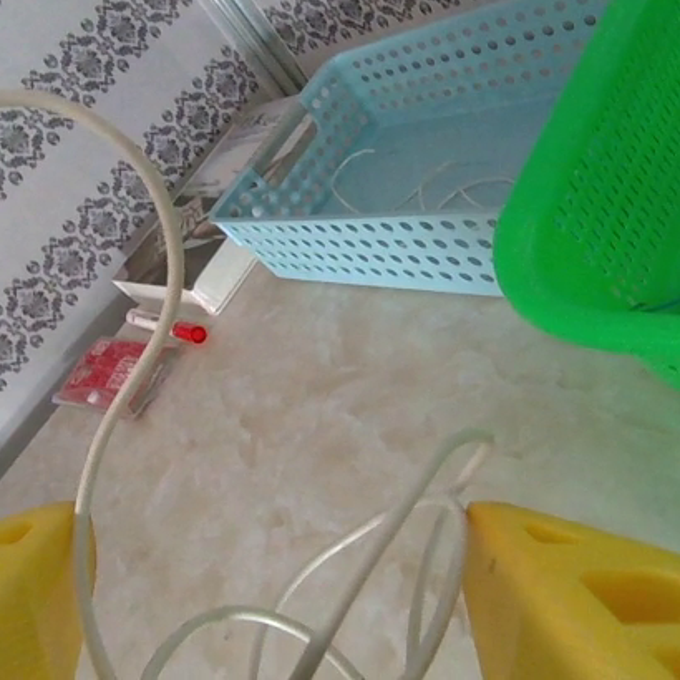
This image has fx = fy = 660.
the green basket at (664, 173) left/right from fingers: 19.9 cm to the right
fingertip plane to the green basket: 25.3 cm
